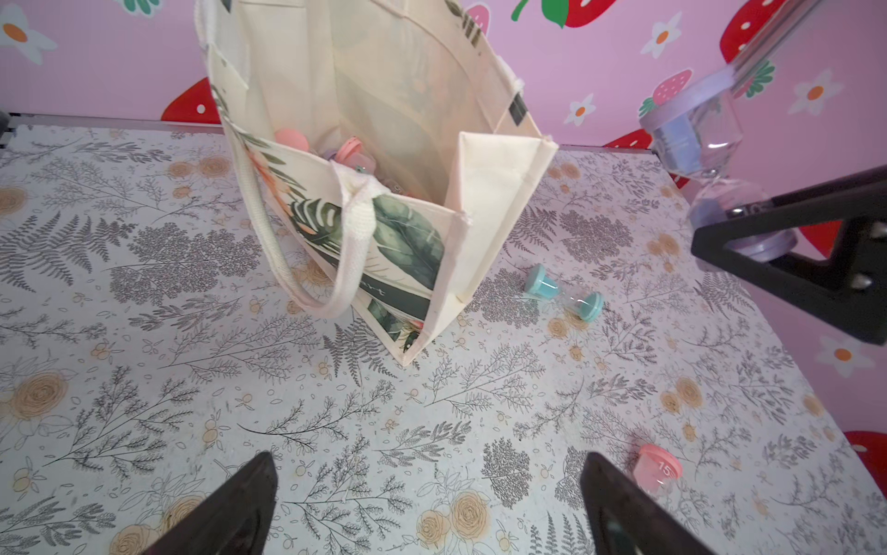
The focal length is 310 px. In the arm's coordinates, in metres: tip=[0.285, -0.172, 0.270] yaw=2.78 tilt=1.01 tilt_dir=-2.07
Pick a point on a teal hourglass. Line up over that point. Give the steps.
Teal hourglass: at (553, 290)
Going straight down, the gripper lands at: (379, 474)
Offset right in the image: about 0.218 m
Offset up in the image: about 0.203 m
Image right, in the arm's axes = (cos(yaw), sin(yaw)) = (cos(2.78), sin(2.78)) = (-0.935, 0.354)
Image up, in the arm's axes = (-sin(yaw), cos(yaw)) = (-0.354, -0.935)
Move = offset right * image right + offset up * image up = 0.218 * (-0.935, 0.354) + 0.203 * (-0.354, -0.935) = (-0.276, -0.113) m
Goal = tip + move = (0.285, -0.172) + (-0.276, -0.113) = (0.009, -0.285) m
Length of the move = sqrt((-0.276)^2 + (-0.113)^2) = 0.298 m
Already lined up (within 0.02 m)? 0.298 >= 0.02, so no
